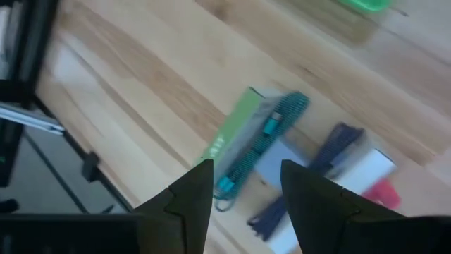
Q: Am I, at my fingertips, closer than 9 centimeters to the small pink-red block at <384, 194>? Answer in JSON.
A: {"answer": false}
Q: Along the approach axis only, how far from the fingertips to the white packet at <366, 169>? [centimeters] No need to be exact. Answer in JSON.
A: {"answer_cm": 4}
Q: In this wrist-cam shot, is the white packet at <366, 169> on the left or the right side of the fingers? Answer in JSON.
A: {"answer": "right"}
